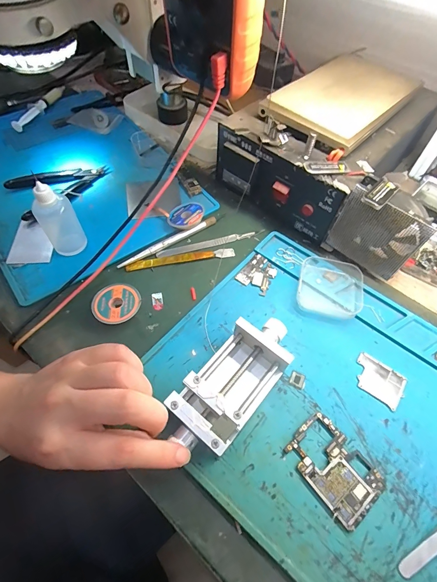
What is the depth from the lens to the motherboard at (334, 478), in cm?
23.9
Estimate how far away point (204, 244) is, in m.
0.355
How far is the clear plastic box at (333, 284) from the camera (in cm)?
32.3
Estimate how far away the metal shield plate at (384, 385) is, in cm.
27.6
